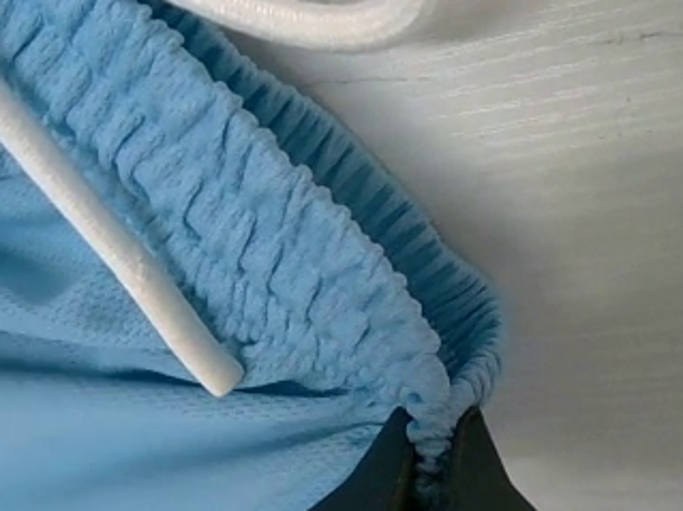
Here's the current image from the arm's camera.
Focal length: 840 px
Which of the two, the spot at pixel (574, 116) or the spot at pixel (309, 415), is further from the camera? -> spot at pixel (309, 415)
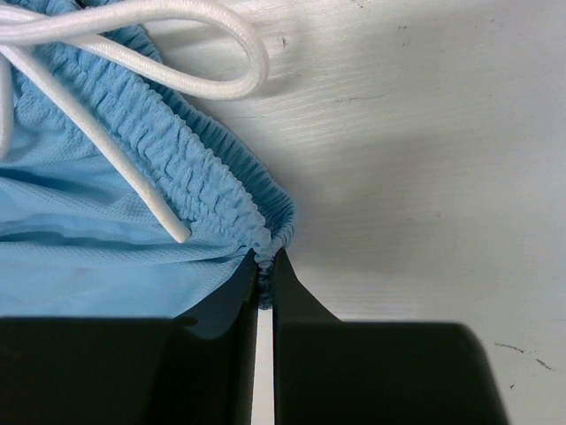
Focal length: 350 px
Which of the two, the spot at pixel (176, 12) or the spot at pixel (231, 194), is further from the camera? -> spot at pixel (231, 194)
